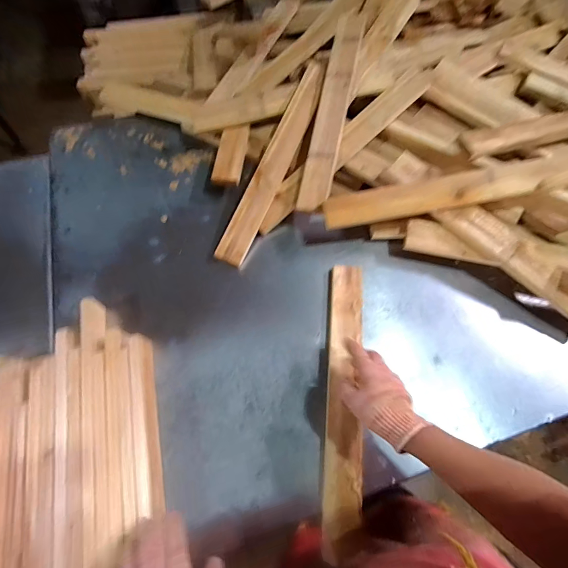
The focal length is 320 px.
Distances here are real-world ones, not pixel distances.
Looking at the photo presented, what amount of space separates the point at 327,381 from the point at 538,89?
3.184 ft

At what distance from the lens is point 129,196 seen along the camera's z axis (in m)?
0.757

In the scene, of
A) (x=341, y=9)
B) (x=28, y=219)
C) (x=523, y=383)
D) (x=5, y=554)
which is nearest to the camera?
(x=5, y=554)

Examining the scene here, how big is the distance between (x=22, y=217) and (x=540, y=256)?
44.05 inches

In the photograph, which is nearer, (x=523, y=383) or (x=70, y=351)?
(x=70, y=351)

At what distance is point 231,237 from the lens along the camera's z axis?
2.218 feet

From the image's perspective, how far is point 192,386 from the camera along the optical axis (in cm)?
57.5

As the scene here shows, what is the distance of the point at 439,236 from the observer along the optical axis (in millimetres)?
662

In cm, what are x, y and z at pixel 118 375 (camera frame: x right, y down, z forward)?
(-27.7, 15.3, 52.8)

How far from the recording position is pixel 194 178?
2.563 ft

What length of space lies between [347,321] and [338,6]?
2.986ft

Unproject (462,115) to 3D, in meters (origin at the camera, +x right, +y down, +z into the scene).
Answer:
(0.444, -0.419, 0.787)

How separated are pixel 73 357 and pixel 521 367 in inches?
32.53

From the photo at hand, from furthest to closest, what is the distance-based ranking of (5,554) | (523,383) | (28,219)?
(28,219) > (523,383) > (5,554)

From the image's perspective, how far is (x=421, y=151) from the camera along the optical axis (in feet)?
2.363

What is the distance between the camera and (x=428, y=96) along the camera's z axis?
2.514 ft

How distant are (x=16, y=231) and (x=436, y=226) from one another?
0.915 metres

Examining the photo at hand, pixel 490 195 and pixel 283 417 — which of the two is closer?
pixel 283 417

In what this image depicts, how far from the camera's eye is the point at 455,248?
2.157 ft

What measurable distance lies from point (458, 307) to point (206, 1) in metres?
1.320

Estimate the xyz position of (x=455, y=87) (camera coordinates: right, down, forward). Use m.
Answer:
(0.441, -0.507, 0.814)

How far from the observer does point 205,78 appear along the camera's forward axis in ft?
3.001

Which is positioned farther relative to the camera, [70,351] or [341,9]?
[341,9]
